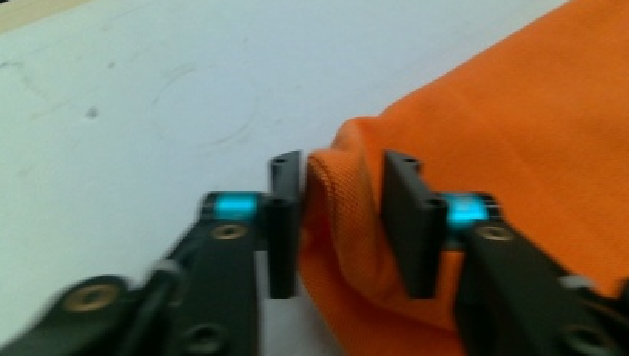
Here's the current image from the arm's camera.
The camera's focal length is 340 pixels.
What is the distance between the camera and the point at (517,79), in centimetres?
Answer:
14.2 centimetres.
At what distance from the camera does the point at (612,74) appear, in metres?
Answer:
0.146 metres.
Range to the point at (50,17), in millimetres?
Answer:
199 millimetres.
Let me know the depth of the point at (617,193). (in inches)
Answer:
4.2 inches.
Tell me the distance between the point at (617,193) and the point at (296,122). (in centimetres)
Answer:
11.8 centimetres.
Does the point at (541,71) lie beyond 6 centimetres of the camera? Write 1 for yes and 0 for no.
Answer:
1
